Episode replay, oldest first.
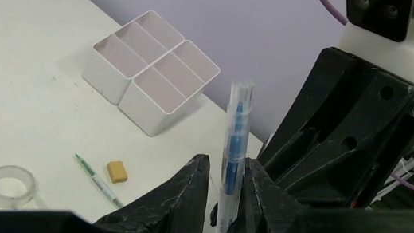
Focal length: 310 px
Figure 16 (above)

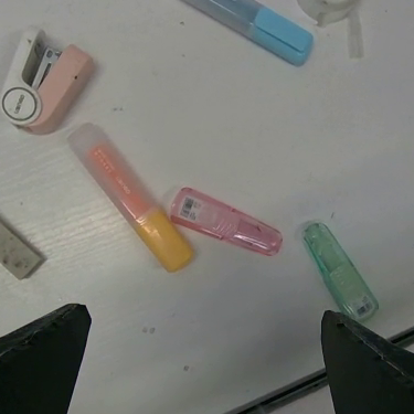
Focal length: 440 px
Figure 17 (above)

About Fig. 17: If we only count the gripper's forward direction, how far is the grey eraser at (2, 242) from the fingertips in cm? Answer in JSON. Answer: {"answer_cm": 11.5}
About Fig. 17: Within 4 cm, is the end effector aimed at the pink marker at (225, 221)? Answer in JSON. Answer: {"answer": false}
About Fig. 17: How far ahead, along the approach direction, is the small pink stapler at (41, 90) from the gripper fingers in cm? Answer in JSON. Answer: {"answer_cm": 18.0}
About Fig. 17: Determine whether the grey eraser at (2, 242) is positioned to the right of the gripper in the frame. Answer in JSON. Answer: {"answer": false}
